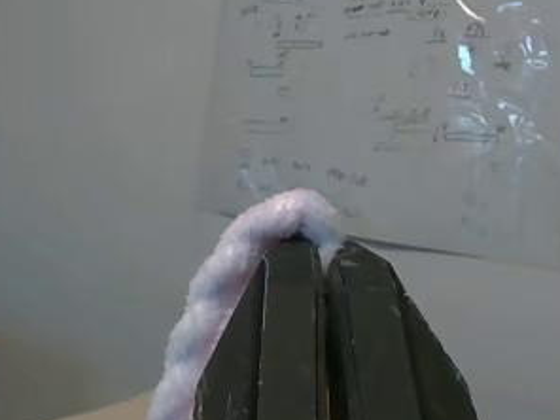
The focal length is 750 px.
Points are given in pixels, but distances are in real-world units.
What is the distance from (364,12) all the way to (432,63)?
14.9 centimetres

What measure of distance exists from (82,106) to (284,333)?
1519 mm

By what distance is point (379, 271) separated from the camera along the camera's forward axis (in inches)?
4.29

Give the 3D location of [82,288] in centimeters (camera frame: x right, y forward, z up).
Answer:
(-41.2, 154.4, -16.4)

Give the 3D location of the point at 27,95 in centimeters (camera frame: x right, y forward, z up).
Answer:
(-55.5, 161.2, 25.1)

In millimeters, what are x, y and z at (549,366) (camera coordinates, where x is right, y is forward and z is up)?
(391, 1114, -227)

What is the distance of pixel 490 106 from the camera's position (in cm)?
115.1

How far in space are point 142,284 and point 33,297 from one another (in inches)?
12.12

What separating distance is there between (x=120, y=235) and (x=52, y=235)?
0.19m

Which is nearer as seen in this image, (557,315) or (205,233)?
(557,315)

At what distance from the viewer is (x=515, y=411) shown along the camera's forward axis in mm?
1136

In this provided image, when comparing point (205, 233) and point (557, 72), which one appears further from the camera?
point (205, 233)

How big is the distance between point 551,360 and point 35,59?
1186mm

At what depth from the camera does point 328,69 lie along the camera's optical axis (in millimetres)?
1276

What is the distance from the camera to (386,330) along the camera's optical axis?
0.315 feet

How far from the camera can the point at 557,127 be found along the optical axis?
1.11 m

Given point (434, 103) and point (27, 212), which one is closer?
point (434, 103)

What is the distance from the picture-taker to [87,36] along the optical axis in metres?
1.53

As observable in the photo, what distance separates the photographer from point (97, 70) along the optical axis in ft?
4.99

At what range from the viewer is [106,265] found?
1509mm

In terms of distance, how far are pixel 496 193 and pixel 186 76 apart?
2.020 feet
